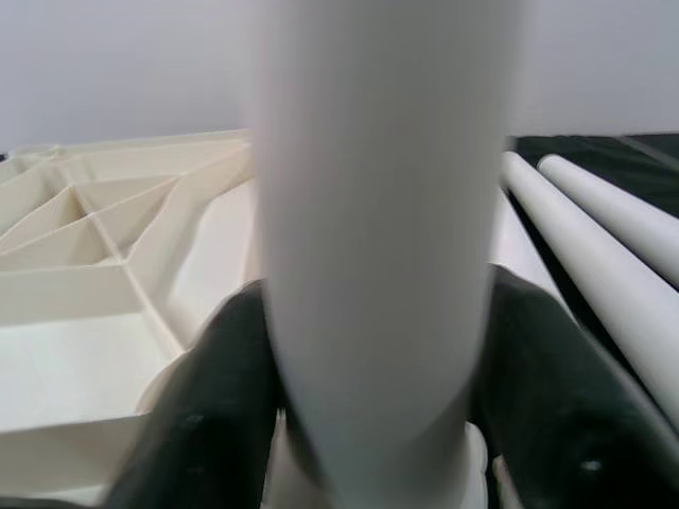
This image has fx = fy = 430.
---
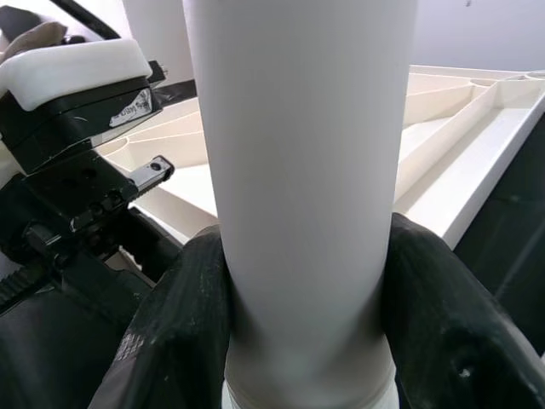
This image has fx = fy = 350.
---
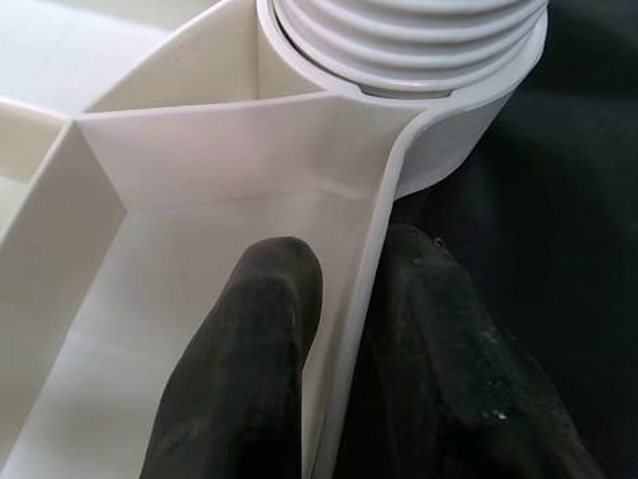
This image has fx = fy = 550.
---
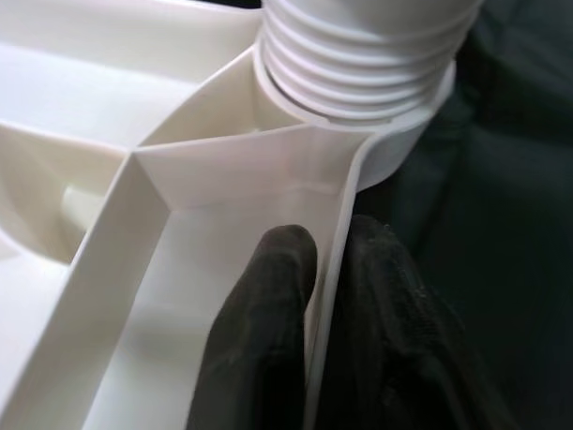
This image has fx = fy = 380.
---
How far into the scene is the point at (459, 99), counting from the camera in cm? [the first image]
6.1 cm

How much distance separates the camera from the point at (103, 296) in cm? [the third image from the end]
11.9 cm

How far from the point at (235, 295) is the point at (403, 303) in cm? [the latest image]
2.9 cm

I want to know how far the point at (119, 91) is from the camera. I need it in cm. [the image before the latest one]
13.0 cm

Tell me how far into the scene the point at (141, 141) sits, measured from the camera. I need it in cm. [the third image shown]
11.7 cm

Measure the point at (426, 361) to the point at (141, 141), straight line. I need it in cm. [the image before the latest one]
8.2 cm

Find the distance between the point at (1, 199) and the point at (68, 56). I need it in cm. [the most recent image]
9.0 cm

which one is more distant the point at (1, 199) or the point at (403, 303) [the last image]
the point at (1, 199)

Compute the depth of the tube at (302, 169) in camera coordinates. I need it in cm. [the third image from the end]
5.7 cm

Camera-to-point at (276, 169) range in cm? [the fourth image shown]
12.3 cm

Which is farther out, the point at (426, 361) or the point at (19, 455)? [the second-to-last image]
the point at (19, 455)

